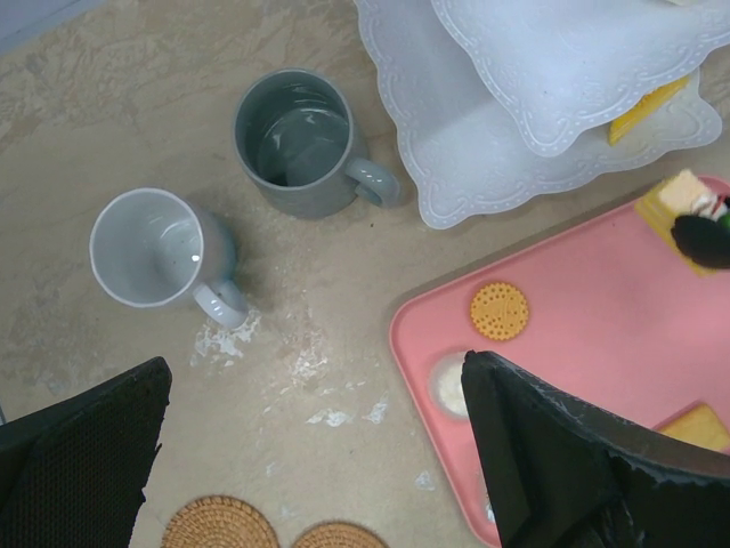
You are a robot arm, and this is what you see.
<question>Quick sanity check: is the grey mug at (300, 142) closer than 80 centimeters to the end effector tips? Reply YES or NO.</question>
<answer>YES</answer>
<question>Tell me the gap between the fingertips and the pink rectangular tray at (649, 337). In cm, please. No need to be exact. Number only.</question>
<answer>36</answer>
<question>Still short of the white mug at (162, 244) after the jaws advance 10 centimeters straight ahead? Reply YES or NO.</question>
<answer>YES</answer>
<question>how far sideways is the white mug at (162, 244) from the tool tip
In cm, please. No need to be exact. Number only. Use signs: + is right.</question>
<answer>-16</answer>
